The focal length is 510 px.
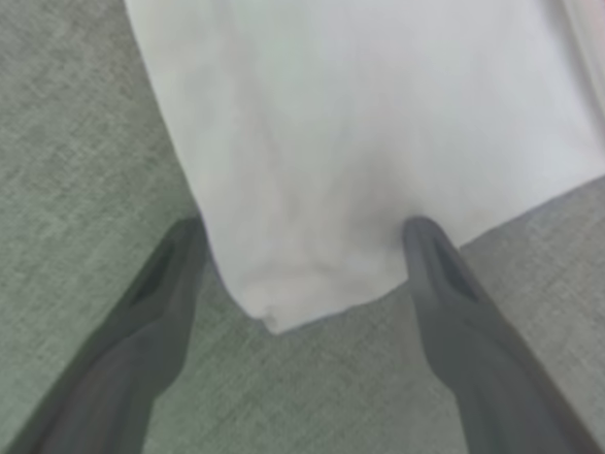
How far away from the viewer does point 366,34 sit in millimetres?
92

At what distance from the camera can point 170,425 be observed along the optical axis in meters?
0.11

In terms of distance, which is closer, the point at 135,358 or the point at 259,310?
the point at 135,358

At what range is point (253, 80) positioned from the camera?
9.3 cm

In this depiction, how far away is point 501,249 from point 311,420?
5.5 cm

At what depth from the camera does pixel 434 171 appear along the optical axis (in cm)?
9.9

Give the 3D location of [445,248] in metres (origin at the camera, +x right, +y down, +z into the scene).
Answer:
(0.026, 0.004, 0.092)

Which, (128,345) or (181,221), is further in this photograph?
(181,221)

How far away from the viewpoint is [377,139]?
96 millimetres

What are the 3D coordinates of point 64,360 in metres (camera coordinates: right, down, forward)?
(-0.048, 0.027, 0.105)

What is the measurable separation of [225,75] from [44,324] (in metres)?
0.06

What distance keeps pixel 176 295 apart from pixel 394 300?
0.04 m

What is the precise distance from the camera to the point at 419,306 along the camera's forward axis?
89 mm

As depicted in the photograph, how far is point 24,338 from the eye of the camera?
0.10 m

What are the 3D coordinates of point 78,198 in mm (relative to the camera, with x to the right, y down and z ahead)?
(-43, -6, 98)

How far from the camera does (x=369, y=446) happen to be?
116 mm

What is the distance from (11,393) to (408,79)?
10.2cm

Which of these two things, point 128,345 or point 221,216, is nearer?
point 128,345

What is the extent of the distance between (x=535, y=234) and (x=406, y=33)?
0.05m

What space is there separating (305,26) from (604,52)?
0.06 meters

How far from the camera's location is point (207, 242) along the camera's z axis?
99 millimetres
